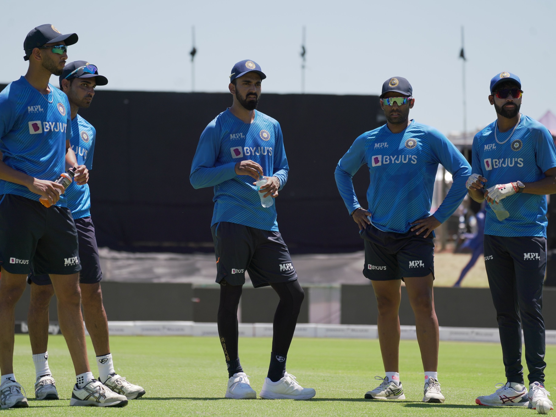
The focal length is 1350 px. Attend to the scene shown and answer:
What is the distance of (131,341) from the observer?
19.6m

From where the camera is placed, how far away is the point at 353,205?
9761mm

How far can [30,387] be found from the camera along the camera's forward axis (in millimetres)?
9209

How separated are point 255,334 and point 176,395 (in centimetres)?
1345

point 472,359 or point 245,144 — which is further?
point 472,359

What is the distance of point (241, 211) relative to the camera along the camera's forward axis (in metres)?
8.87

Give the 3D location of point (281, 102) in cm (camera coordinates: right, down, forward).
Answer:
(7, -215, 2738)

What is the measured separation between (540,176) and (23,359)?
21.0 feet

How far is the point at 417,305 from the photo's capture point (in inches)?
349

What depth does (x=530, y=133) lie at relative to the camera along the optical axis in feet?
28.6

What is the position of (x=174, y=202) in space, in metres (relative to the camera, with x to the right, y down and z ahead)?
(-2.11, -0.13, 27.47)

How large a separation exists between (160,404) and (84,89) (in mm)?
2544

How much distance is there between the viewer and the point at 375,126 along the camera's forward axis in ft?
90.4

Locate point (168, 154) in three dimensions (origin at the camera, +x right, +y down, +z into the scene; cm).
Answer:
(-224, -111, 2750)

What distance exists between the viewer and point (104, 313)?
8860mm

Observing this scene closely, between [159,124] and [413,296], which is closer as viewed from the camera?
[413,296]

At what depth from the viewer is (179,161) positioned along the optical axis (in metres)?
27.5

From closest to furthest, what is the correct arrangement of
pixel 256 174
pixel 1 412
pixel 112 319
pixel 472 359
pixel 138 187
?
1. pixel 1 412
2. pixel 256 174
3. pixel 472 359
4. pixel 112 319
5. pixel 138 187

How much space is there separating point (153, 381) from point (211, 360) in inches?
156

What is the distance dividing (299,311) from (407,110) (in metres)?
1.57

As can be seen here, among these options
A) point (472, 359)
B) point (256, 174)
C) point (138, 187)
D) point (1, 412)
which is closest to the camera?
point (1, 412)

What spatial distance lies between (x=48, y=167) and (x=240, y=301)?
51.2 feet

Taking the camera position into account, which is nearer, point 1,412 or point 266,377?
point 1,412
